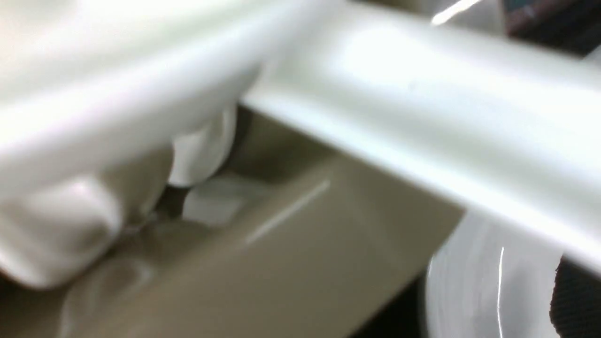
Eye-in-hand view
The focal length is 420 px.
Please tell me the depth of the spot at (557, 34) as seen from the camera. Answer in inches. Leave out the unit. 5.5
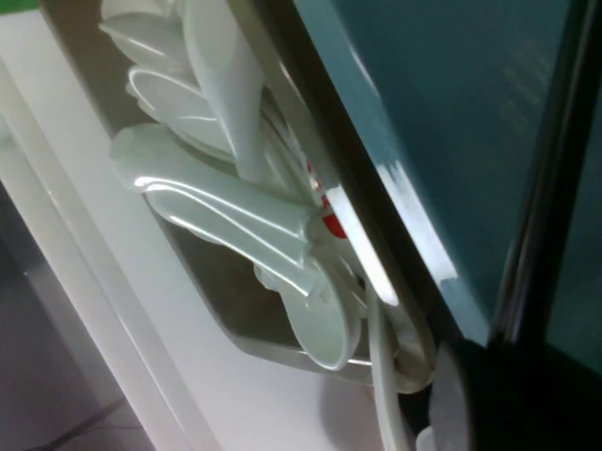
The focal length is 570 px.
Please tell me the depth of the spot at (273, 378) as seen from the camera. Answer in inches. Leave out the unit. 16.5
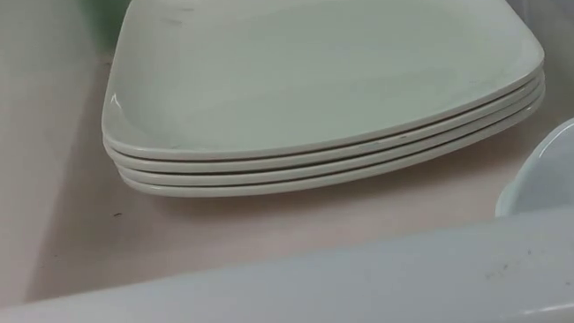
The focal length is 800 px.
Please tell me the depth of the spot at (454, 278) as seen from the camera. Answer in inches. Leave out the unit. 5.0
